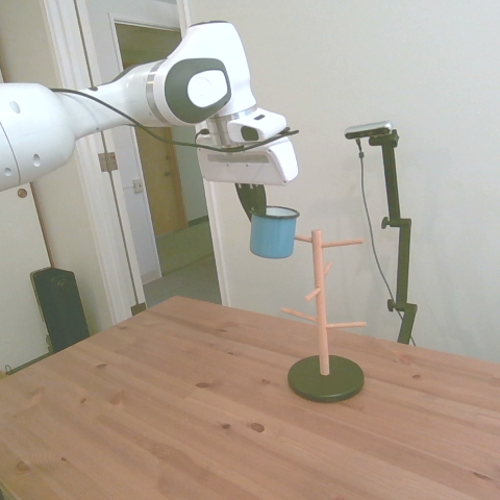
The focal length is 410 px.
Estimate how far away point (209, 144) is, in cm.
72.6
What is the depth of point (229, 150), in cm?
68.4
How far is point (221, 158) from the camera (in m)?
0.730
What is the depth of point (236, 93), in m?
0.629
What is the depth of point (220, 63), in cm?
58.1
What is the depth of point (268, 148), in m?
0.636
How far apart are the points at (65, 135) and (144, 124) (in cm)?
20.9
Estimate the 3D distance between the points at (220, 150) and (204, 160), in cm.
5.1
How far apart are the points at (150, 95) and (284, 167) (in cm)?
22.4
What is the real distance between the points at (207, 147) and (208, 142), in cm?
1.0
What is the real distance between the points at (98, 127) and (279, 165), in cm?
27.6
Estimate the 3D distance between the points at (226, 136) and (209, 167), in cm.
10.9
